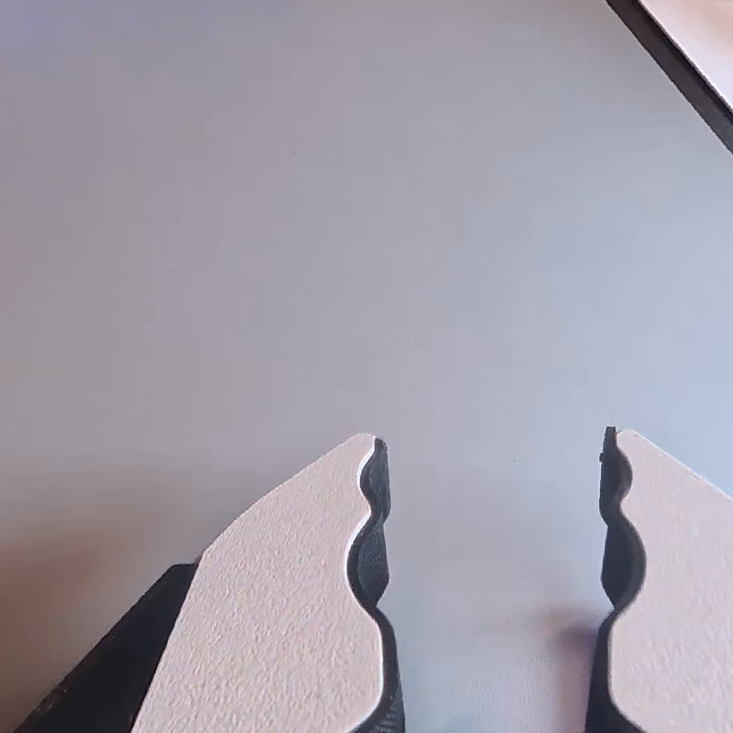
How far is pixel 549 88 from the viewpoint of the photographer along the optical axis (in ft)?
1.014

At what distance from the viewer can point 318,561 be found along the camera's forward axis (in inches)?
3.66

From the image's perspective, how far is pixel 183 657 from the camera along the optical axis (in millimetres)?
79

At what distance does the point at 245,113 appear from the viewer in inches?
10.26

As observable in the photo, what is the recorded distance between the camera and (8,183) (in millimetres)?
225

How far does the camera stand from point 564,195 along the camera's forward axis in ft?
0.896

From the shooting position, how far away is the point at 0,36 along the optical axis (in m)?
0.257

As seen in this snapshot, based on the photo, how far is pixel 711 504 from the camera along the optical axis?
9.3 centimetres
